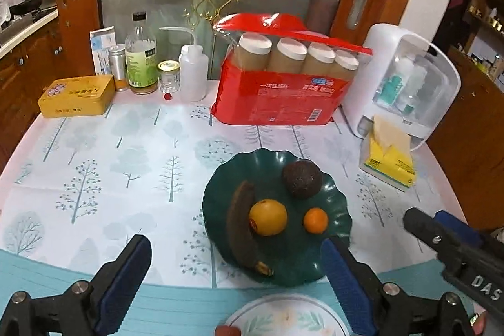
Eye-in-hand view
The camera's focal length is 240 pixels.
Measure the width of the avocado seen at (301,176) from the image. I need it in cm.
6.4cm
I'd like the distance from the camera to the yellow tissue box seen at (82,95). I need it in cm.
43.4cm
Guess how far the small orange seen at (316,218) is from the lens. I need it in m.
0.342m
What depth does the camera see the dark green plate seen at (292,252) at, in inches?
13.3in
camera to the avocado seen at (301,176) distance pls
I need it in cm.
37.0cm
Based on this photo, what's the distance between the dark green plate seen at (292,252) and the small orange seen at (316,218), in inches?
2.4in
